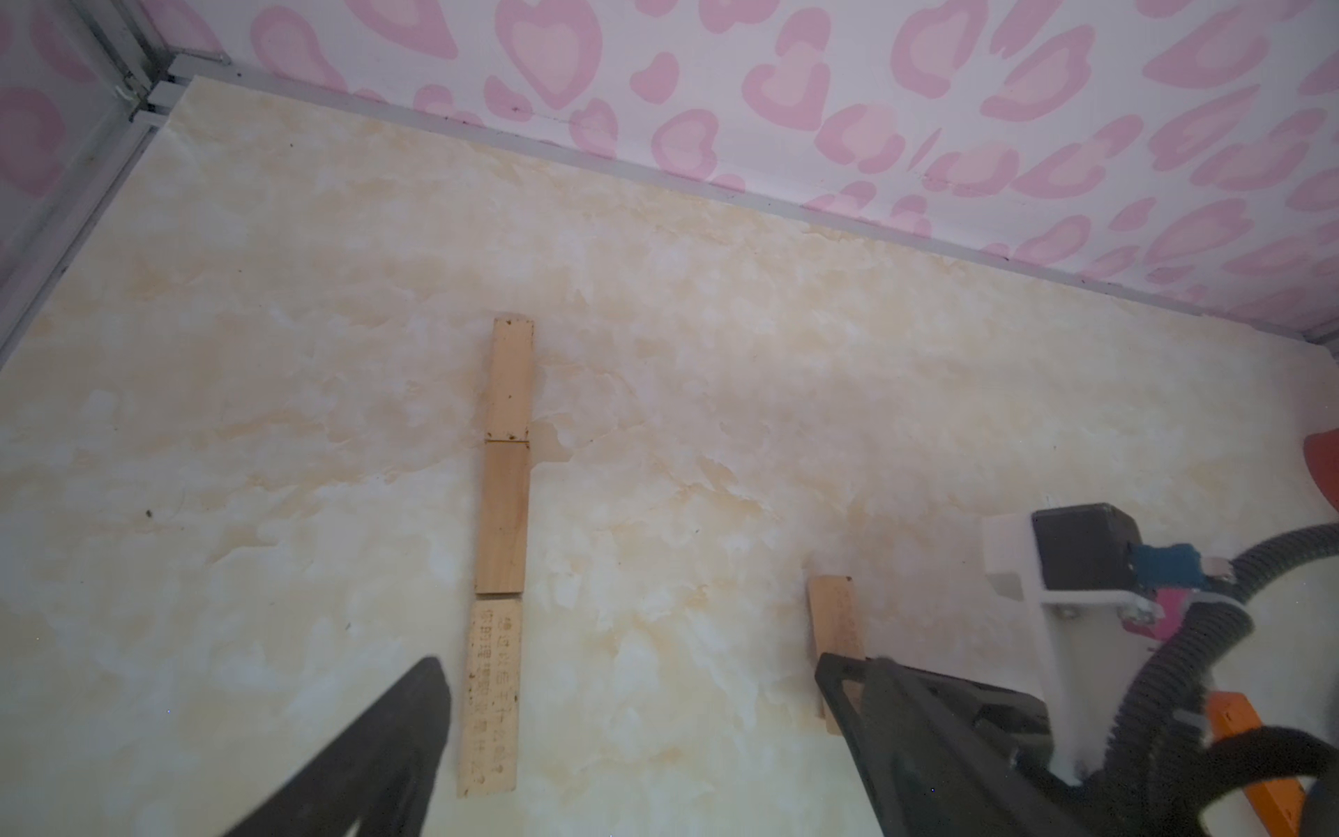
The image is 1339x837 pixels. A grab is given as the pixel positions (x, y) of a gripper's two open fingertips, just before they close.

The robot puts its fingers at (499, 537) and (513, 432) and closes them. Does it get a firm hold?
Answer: No

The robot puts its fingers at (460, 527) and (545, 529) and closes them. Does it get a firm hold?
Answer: Yes

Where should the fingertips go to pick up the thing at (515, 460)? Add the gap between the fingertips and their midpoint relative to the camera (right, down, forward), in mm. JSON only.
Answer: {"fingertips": [[460, 520], [547, 519]], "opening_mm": 46, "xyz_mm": [-83, 54, 257]}

